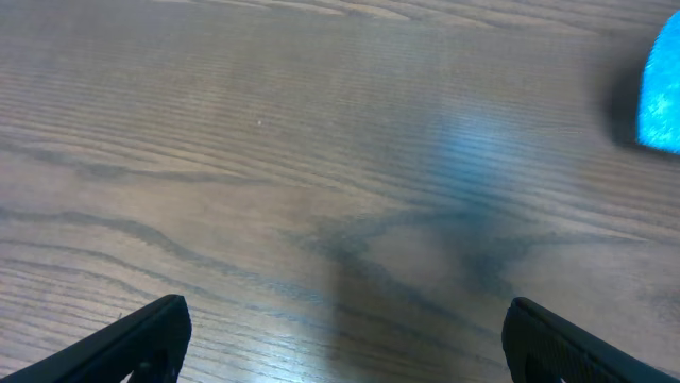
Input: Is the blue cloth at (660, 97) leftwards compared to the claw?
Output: No.
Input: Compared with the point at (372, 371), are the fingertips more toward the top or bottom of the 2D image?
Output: Top.
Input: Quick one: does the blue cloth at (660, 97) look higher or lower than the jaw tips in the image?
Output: Higher.
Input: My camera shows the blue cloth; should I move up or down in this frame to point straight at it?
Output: Up.
